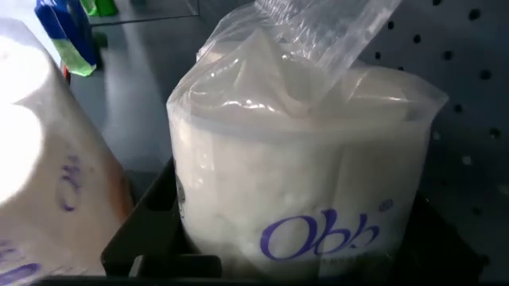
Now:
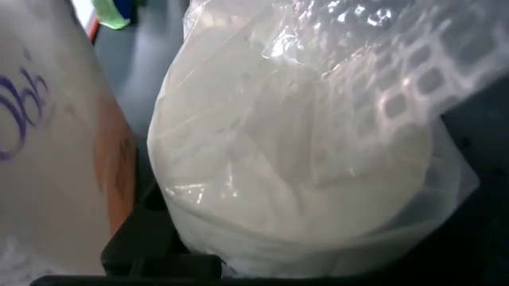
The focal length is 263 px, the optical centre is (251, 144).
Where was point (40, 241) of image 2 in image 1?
[93, 256]
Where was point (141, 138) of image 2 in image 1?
[132, 173]
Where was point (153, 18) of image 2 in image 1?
[117, 60]
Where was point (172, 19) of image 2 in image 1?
[134, 57]
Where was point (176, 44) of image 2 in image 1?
[145, 81]
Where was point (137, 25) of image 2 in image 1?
[105, 69]
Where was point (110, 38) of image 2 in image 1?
[82, 85]
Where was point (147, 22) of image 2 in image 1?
[113, 65]
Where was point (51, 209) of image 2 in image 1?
[96, 235]
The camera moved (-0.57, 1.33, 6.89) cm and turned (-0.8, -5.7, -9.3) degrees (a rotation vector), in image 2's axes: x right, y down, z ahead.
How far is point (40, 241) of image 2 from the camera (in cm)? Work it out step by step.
Same point in image 1: (93, 256)
Lens distortion: small
Without the rotation = (93, 256) rotated by (0.8, 5.7, 9.3) degrees = (113, 222)
Shift in x = 113 − 40 = 73 px
Pixels from centre = 113 − 251 = -138 px
Depth = (focal length × move right − pixels from centre × move ahead) ÷ shift = (263 × (-0.57) − (-138) × 6.89) ÷ 73 = (-149.91 − (-950.82)) ÷ 73 = 800.91 ÷ 73 = 11.0 cm
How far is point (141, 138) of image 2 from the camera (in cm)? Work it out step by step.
Same point in image 1: (132, 173)
Lens distortion: small
Without the rotation = (132, 173) rotated by (0.8, 5.7, 9.3) degrees = (160, 151)
Shift in x = 160 − 141 = 19 px
Pixels from centre = 160 − 251 = -91 px
Depth = (focal length × move right − pixels from centre × move ahead) ÷ shift = (263 × (-0.57) − (-91) × 6.89) ÷ 19 = (-149.91 − (-626.99)) ÷ 19 = 477.08 ÷ 19 = 25.1 cm
